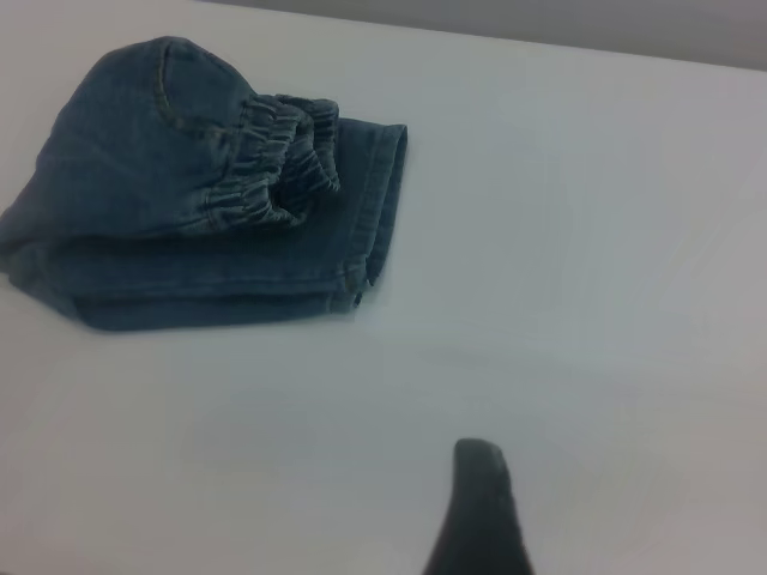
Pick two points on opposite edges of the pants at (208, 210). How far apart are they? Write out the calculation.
Real size ≈ 27.8 cm
Edge pixels: (43, 146), (378, 277)
Apparent size = √((378 − 43)² + (277 − 146)²) = 360 px
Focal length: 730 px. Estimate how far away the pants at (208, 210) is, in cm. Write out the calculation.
Distance from the camera = focal length × real size / apparent size = 730 × 27.8 / 360 = 56.4 cm
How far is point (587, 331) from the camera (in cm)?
53.4
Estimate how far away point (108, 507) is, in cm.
46.1
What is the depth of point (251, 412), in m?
0.498
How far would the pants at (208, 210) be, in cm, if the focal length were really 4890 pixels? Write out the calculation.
Distance from the camera = focal length × real size / apparent size = 4890 × 27.8 / 360 = 377.6 cm
